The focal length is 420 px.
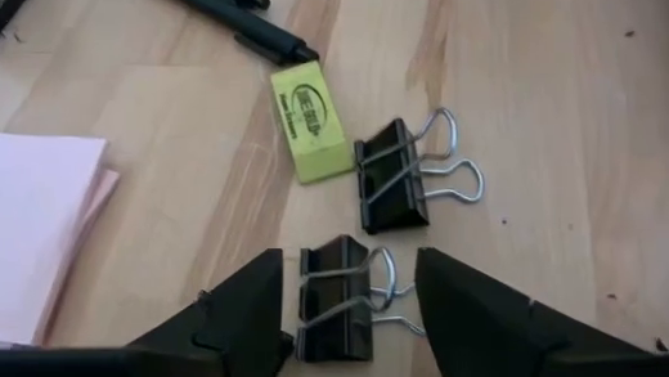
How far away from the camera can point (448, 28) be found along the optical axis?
17.4 cm

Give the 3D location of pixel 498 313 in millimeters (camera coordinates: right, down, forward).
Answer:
(27, 20, 69)

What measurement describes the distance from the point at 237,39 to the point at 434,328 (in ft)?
0.488

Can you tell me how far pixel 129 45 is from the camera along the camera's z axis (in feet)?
0.638

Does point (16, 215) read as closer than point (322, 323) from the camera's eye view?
No

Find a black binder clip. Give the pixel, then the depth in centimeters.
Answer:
[337, 297], 11.8 centimeters

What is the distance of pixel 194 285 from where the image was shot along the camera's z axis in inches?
5.27

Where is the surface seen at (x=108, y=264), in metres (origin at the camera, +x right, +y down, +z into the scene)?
(-0.080, 0.027, 0.141)

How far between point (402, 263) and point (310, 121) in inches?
2.37

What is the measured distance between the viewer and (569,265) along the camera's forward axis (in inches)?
4.88

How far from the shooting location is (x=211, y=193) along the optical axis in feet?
0.491

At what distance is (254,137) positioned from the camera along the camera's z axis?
159mm

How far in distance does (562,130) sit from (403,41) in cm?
6.9

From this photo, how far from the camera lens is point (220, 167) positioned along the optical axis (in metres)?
0.154

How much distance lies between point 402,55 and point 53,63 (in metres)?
0.168

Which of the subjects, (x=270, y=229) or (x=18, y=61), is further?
(x=18, y=61)

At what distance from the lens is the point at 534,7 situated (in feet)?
0.568

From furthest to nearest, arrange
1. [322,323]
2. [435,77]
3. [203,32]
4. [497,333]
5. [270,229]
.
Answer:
[203,32] > [435,77] > [270,229] > [322,323] > [497,333]
